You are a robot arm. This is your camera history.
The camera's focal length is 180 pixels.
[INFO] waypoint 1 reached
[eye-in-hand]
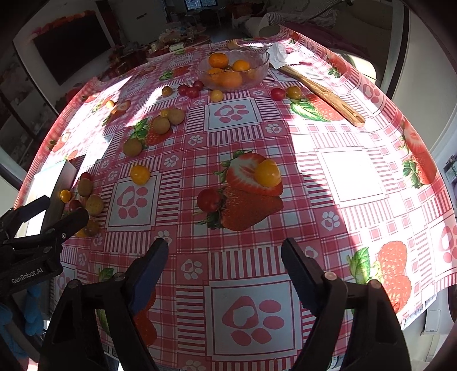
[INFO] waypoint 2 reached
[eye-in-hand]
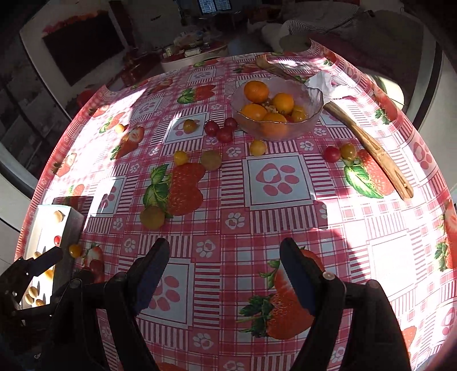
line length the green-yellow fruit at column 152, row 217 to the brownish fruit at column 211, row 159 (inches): 3.6
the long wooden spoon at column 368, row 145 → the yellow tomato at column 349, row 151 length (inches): 1.9
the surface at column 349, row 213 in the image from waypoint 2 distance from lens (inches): 5.8
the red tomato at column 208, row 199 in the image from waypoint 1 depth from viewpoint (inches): 5.8
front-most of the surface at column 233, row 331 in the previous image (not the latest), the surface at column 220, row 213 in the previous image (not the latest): surface at column 233, row 331 in the previous image (not the latest)
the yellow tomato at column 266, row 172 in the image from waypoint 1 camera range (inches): 5.8
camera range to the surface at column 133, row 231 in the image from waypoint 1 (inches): 6.4
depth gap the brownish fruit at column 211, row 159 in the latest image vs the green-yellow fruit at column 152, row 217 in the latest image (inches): 1.2
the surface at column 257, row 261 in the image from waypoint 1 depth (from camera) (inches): 5.2
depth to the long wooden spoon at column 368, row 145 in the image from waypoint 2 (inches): 6.8
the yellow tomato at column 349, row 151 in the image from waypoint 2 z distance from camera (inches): 6.6
